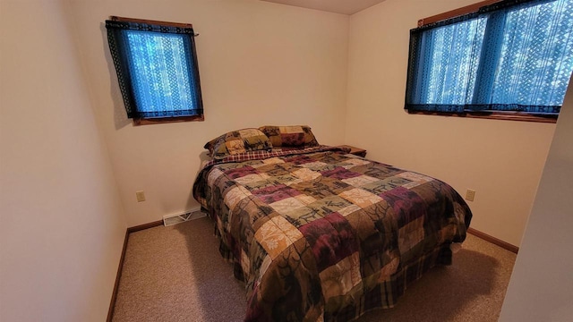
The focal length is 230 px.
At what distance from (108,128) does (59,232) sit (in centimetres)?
138

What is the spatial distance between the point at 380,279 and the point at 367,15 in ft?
9.67

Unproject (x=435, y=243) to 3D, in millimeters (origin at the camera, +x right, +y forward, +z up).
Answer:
(994, 1553, -552)

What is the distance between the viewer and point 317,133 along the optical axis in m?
3.29

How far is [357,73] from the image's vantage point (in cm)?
314

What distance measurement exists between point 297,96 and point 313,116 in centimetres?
38

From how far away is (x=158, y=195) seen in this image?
2475mm

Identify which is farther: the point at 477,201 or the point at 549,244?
the point at 477,201

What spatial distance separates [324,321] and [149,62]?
2440 mm

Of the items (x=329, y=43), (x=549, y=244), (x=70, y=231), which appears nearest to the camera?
(x=549, y=244)

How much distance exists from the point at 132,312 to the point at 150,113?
164 centimetres

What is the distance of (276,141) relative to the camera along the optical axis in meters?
2.64

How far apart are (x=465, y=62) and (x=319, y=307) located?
236 cm

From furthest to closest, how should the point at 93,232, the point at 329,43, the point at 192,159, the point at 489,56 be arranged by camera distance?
1. the point at 329,43
2. the point at 192,159
3. the point at 489,56
4. the point at 93,232

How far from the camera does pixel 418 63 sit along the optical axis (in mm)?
2416

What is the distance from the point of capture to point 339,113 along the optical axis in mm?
3391

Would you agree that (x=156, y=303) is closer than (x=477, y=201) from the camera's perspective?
Yes

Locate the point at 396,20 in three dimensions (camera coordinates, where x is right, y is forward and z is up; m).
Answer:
(1.20, 2.55, 1.54)

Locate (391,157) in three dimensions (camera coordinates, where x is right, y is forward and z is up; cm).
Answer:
(131, 290, 4)

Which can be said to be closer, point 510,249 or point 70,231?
point 70,231

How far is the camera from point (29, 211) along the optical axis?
0.89 meters

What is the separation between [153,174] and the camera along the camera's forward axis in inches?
94.8

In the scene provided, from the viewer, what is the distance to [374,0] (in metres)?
2.62
